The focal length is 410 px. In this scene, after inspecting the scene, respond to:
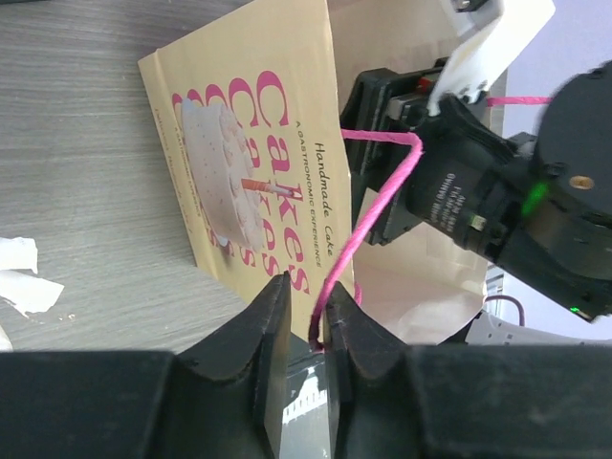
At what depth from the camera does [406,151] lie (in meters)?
0.205

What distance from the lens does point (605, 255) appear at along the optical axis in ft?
0.430

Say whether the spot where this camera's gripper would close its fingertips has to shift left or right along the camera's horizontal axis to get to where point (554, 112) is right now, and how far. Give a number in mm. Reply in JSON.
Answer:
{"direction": "right", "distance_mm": 76}

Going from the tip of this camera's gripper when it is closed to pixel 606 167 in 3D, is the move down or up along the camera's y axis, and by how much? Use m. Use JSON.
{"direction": "up", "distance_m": 0.036}

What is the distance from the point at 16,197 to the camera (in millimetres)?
336

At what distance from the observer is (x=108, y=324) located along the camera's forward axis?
1.299 feet

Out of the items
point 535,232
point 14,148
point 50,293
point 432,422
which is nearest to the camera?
point 432,422

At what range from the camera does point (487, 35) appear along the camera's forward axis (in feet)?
0.568

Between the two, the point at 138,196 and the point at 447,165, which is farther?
the point at 138,196

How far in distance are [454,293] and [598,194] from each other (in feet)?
0.612

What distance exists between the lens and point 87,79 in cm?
35.3

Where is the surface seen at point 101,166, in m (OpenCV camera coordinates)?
(-0.183, -0.056, 0.371)

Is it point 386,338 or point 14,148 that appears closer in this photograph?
point 386,338

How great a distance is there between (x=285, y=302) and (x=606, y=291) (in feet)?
0.431

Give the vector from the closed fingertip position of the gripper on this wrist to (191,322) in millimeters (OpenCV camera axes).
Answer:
(-124, 83, 300)

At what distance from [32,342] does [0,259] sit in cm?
24.5

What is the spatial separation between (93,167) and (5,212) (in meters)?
0.076

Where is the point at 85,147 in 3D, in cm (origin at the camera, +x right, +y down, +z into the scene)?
(-19.2, -7.1, 36.1)

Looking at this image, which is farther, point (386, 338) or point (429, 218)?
point (429, 218)

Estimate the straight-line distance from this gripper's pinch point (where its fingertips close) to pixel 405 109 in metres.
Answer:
0.093

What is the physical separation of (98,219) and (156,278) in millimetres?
81

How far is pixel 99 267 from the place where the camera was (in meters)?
0.383

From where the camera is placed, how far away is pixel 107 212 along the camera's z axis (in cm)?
38.0

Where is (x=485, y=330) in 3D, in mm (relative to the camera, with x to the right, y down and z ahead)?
(241, 135, 548)

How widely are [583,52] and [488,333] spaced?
513mm

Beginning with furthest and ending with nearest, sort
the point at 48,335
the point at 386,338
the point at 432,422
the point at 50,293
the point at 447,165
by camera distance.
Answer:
the point at 48,335 → the point at 447,165 → the point at 50,293 → the point at 386,338 → the point at 432,422

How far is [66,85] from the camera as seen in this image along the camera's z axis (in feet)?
1.129
